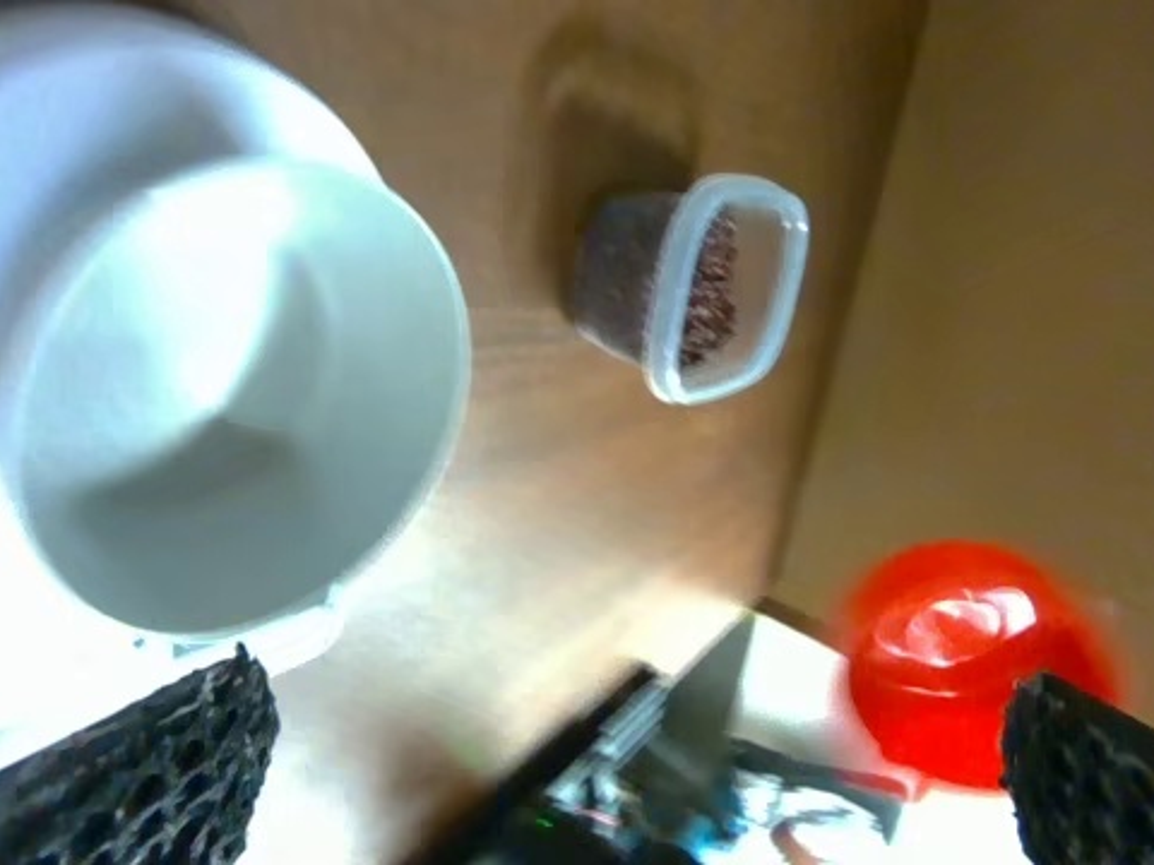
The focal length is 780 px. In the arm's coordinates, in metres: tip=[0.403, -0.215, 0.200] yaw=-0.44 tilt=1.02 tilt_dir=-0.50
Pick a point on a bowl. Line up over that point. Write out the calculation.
Bowl: at (227, 404)
Going straight down, the gripper lands at: (7, 384)
Offset right in the image ≈ 0.047 m
Offset up in the image ≈ -0.025 m
Image right, in the arm's axes = (cos(yaw), sin(yaw)) = (cos(-0.44), sin(-0.44)) = (0.905, -0.426)
Image up, in the arm's axes = (-sin(yaw), cos(yaw)) = (0.426, 0.905)
Move = offset right × image right + offset up × image up = 0.047 × (0.905, -0.426) + (-0.025) × (0.426, 0.905) = (0.032, -0.043) m
Goal = tip + move = (0.403, -0.215) + (0.032, -0.043) = (0.435, -0.258) m
Length of the move = √(0.032² + (-0.043)²) = 0.054 m
Lined up before moving (within 0.02 m)? 0.054 ≥ 0.02, so no
